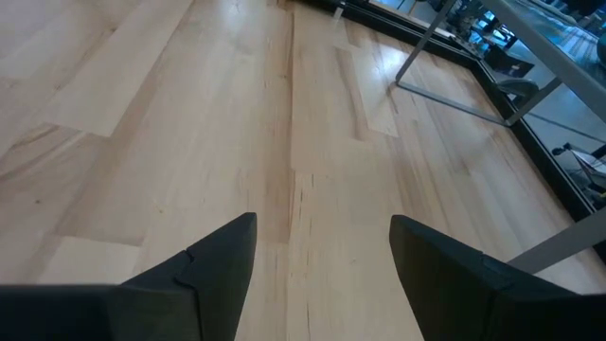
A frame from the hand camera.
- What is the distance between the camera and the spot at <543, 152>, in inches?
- The depth is 18.0 inches.
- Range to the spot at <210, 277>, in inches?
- Looks like 2.6 inches.
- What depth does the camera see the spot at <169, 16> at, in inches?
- About 13.8 inches.
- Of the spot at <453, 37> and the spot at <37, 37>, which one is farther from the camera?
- It would be the spot at <453, 37>.
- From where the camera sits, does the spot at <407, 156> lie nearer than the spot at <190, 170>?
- nope
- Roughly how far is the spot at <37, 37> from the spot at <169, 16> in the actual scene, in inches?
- They're about 5.3 inches apart.
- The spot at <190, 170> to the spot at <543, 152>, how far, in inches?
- Roughly 19.8 inches in a straight line.
